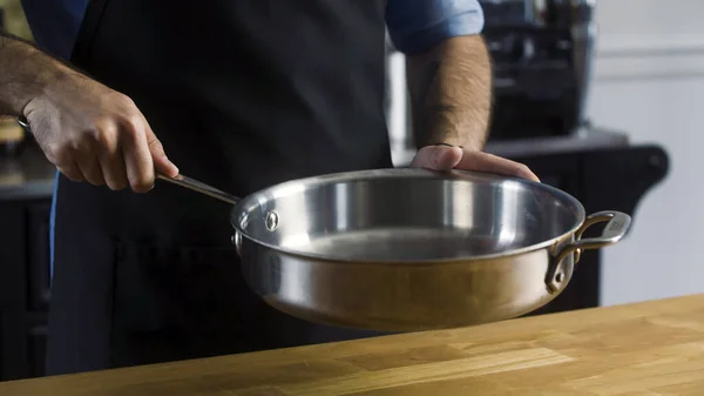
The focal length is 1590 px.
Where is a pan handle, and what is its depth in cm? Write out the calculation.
Position in the image: (581, 243)
Edge pixels: (546, 280), (624, 213)
Apparent size = sqrt((624 - 546)**2 + (280 - 213)**2) = 103 px
Physical size ~ 8.2 cm
Depth = focal length * physical size / apparent size = 1590 * 8.2 / 103 = 126.6 cm
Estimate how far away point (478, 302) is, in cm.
121.5
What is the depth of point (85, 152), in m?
1.345
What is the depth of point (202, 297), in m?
1.618
